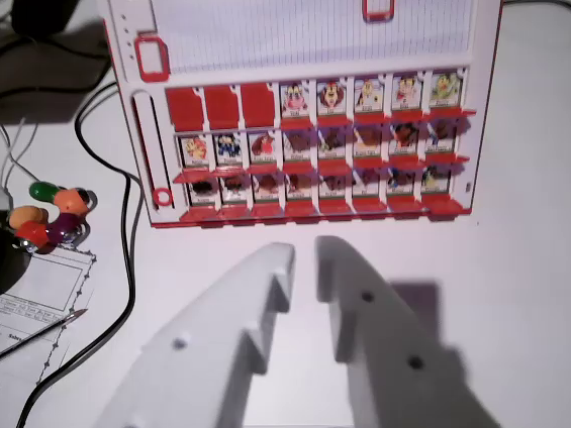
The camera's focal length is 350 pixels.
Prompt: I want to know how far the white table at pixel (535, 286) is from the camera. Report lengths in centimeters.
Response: About 30.9cm.

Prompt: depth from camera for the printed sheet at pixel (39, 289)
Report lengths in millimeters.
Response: Maybe 333mm.

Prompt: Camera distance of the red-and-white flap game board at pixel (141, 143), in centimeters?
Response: The depth is 31.0cm.

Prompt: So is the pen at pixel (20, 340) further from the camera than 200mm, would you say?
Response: yep

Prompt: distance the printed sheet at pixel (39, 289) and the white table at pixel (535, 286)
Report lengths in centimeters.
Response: Just about 45.2cm.

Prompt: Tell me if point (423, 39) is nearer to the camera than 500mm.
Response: yep

